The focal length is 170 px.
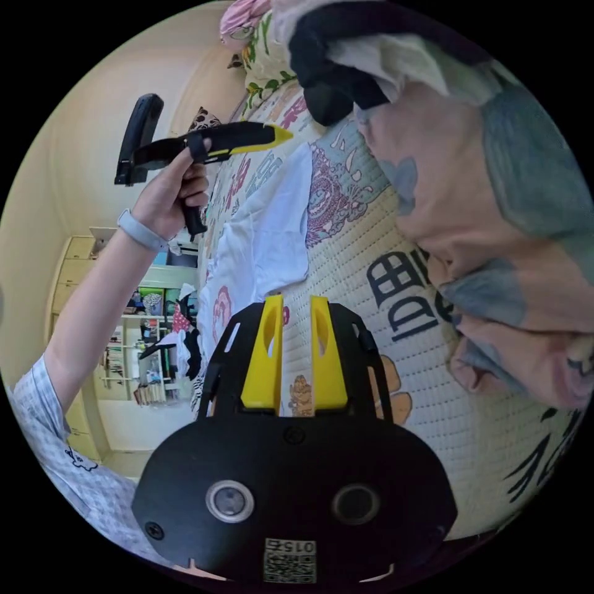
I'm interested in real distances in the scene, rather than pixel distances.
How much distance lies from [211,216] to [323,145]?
3.653ft

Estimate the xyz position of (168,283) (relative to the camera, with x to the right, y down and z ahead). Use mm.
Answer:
(-2060, -313, 2414)

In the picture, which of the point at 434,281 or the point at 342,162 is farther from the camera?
the point at 342,162

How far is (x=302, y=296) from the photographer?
0.734 feet

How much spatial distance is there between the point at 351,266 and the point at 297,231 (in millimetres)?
106

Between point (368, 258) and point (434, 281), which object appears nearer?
point (434, 281)

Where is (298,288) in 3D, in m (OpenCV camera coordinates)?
(0.005, -0.018, 0.231)

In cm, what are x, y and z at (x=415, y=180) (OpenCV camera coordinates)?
(8.5, -8.6, 8.7)

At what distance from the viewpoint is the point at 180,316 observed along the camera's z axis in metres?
1.39

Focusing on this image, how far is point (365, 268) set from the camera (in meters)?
0.15

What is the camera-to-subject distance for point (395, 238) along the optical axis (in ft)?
0.43

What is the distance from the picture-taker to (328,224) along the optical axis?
0.19 m

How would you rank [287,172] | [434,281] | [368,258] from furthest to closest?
[287,172] → [368,258] → [434,281]

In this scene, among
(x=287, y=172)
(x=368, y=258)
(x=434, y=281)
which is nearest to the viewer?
(x=434, y=281)

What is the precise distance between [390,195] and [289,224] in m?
0.16

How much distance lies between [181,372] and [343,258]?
115.3 cm

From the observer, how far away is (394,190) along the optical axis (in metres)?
0.13

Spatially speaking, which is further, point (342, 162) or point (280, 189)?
point (280, 189)

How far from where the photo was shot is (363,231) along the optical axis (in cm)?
15.5

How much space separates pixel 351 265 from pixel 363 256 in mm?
15

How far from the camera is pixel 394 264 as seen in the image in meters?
0.13

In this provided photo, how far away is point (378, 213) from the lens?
0.14 meters

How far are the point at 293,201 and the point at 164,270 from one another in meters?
3.10
